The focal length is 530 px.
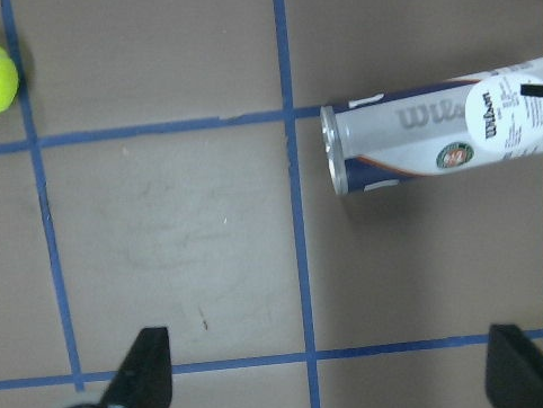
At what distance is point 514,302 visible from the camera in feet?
1.662

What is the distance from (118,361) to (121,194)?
6.78 inches

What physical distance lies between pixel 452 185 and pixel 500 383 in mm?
376

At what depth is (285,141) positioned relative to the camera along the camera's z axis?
483 millimetres

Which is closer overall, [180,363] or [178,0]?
[178,0]

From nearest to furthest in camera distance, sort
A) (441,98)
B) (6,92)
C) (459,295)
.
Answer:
(441,98)
(6,92)
(459,295)

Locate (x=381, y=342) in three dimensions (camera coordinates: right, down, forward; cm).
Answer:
(10.9, 13.8, 52.1)

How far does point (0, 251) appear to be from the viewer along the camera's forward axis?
515mm

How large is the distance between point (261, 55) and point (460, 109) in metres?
0.177

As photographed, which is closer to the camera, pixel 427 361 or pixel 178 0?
pixel 178 0

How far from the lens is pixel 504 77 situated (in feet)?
1.346

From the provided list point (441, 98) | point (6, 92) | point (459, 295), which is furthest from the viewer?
point (459, 295)

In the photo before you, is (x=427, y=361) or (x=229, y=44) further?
(x=427, y=361)

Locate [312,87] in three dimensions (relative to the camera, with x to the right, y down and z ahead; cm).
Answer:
(3.7, -10.5, 47.2)

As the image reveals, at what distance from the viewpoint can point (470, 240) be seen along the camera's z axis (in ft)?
1.628

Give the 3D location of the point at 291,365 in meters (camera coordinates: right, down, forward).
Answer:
(0.020, 0.163, 0.530)

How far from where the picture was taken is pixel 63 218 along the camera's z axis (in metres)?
0.506

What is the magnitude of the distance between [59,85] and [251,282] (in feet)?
0.830

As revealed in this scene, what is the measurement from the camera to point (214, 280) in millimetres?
514

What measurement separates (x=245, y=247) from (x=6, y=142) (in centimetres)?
24.0

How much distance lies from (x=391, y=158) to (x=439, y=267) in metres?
0.149

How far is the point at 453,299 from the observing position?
1.669ft

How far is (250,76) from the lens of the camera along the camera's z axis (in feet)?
1.545
